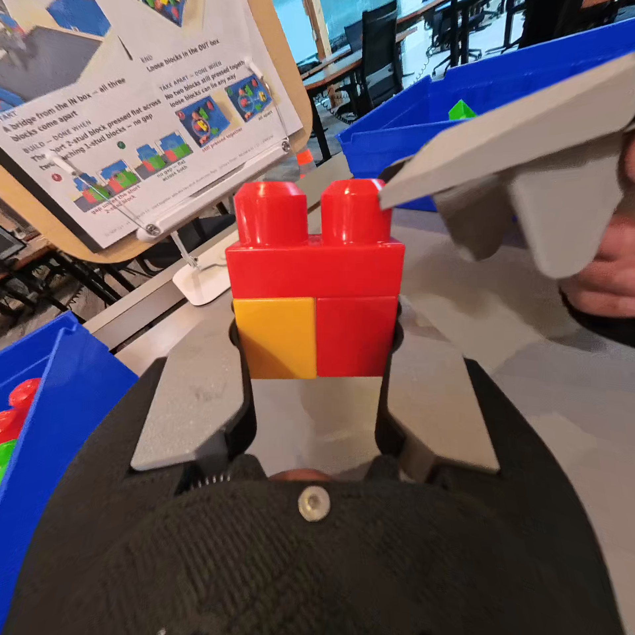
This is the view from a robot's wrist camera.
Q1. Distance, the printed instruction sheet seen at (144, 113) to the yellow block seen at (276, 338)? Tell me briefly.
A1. About 30 centimetres, straight-line.

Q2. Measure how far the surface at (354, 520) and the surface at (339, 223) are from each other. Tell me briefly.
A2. Straight line: 8 centimetres.

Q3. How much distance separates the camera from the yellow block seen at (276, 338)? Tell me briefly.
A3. Roughly 11 centimetres.

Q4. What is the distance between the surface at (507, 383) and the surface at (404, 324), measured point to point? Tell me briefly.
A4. approx 12 centimetres

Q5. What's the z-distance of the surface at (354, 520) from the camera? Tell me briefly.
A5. 5 centimetres from the camera.

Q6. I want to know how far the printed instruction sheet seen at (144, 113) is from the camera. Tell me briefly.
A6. 26 centimetres, roughly.

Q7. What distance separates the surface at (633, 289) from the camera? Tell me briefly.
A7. 11 centimetres or so.

